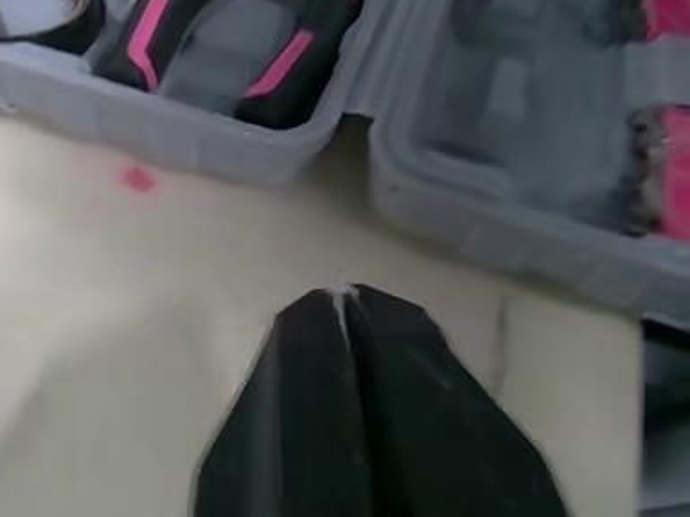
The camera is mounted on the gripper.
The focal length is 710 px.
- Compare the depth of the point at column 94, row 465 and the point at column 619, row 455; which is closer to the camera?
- the point at column 94, row 465
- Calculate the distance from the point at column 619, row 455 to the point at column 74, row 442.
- roughly 11.1 cm
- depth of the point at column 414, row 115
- roughly 16.6 cm
